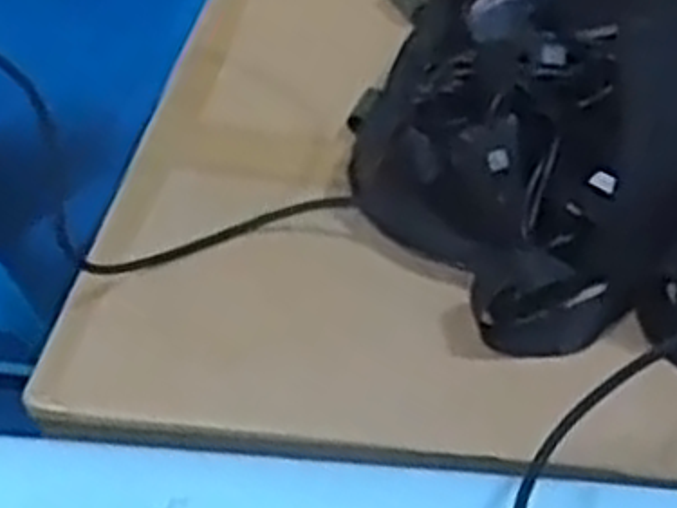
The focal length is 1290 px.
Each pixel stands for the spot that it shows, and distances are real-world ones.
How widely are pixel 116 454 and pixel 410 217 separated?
8.86 inches

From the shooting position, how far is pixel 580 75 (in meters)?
0.721

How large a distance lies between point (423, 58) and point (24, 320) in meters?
0.636

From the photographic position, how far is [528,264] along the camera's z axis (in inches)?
26.93

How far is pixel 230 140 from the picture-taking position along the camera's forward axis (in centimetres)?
82.8

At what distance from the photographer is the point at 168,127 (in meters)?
0.834

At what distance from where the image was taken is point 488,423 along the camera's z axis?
2.123 feet

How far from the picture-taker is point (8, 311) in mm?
1288

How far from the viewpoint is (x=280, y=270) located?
73.9 centimetres

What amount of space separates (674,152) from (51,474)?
0.375 metres

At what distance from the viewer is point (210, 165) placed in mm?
821

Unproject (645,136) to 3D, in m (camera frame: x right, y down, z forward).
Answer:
(0.171, -0.065, 0.716)

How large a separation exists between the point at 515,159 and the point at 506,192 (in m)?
0.018

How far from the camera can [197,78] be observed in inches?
33.66

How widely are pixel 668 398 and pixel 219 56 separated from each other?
1.267 feet

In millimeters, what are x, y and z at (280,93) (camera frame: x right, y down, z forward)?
(-35, -101, 838)

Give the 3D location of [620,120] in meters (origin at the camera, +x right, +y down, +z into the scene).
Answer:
(0.156, -0.073, 0.714)
